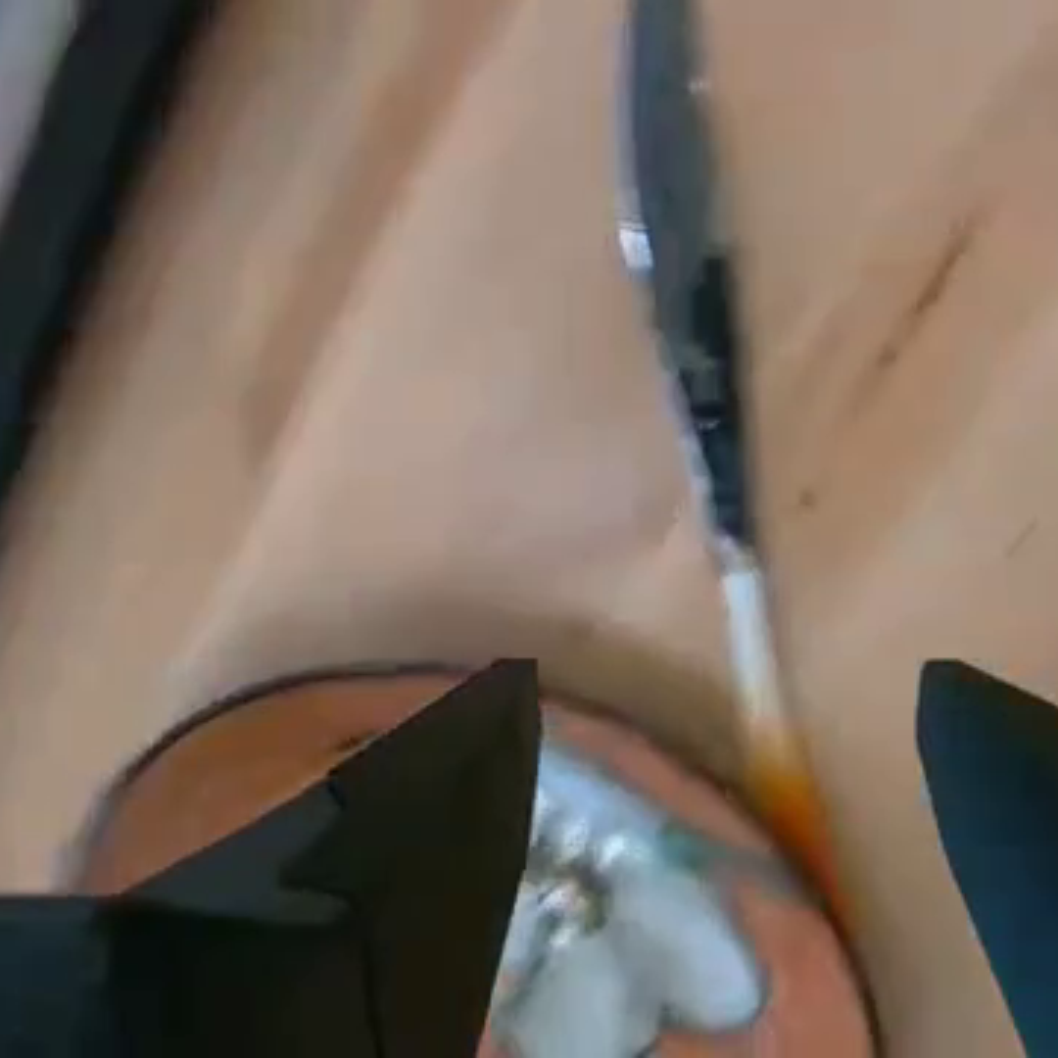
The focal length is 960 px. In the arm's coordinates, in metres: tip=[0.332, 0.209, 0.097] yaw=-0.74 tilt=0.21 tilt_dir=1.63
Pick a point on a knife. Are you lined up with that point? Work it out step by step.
Knife: pixel (700, 468)
Where the gripper would land: (760, 534)
Gap right in the picture: about -0.013 m
Gap up in the picture: about 0.014 m
Picture right, in the arm's axes = (cos(yaw), sin(yaw)) = (cos(-0.74), sin(-0.74)) = (0.738, -0.674)
Picture up, in the arm's axes = (-sin(yaw), cos(yaw)) = (0.674, 0.738)
Move = gap right * picture right + gap up * picture up = -0.013 * (0.738, -0.674) + 0.014 * (0.674, 0.738) = (0.000, 0.019) m
Target = tip + move = (0.332, 0.209) + (0.000, 0.019) = (0.332, 0.228) m
Distance to move = sqrt(0.000^2 + 0.019^2) = 0.019 m
Lined up (within 0.02 m)? 0.019 < 0.02, so yes
